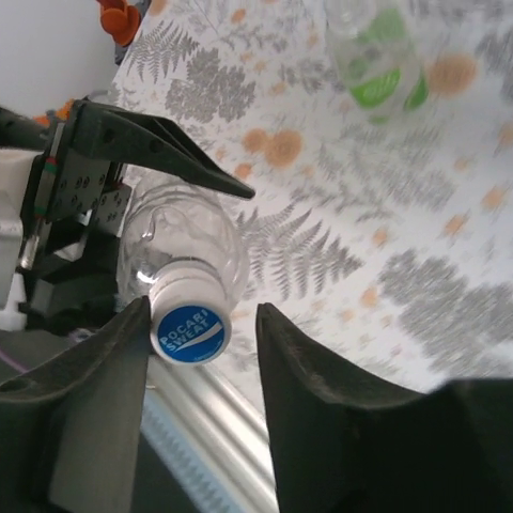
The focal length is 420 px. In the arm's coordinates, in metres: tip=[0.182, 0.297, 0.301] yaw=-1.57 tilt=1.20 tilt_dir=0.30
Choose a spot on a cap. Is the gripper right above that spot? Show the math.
Cap: pixel (192, 332)
Where the gripper would land: (203, 308)
Offset right in the picture ~ -0.005 m
Offset up in the picture ~ -0.008 m
Picture right, in the arm's axes = (cos(yaw), sin(yaw)) = (cos(-1.57), sin(-1.57)) = (0.001, -1.000)
Picture up, in the arm's axes = (-sin(yaw), cos(yaw)) = (1.000, 0.001)
Move = offset right * picture right + offset up * picture up = -0.005 * (0.001, -1.000) + (-0.008) * (1.000, 0.001) = (-0.008, 0.005) m
New position = tip + move = (0.182, 0.297) + (-0.008, 0.005) = (0.174, 0.302) m
Distance to move = sqrt((-0.008)**2 + 0.005**2) = 0.009 m
Lined up (within 0.02 m)? 0.009 < 0.02, so yes
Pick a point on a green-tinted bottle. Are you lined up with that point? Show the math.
Green-tinted bottle: pixel (377, 64)
Where the gripper would land: (203, 308)
Offset right in the picture ~ 0.026 m
Offset up in the picture ~ 0.200 m
Picture right, in the arm's axes = (cos(yaw), sin(yaw)) = (cos(-1.57), sin(-1.57)) = (0.001, -1.000)
Picture up, in the arm's axes = (-sin(yaw), cos(yaw)) = (1.000, 0.001)
Move = offset right * picture right + offset up * picture up = 0.026 * (0.001, -1.000) + 0.200 * (1.000, 0.001) = (0.200, -0.026) m
New position = tip + move = (0.182, 0.297) + (0.200, -0.026) = (0.382, 0.271) m
Distance to move = sqrt(0.200**2 + (-0.026)**2) = 0.202 m
Lined up (within 0.02 m)? 0.202 >= 0.02, so no
